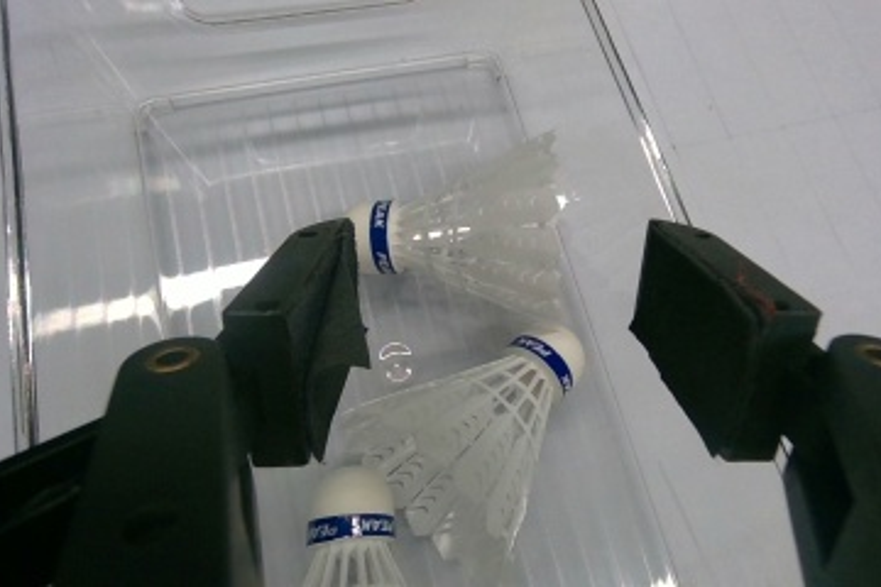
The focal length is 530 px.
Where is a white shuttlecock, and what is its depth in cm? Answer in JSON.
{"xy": [351, 512], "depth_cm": 15.1}
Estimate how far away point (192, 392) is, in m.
0.066
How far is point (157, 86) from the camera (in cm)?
21.4
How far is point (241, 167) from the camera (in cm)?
21.0
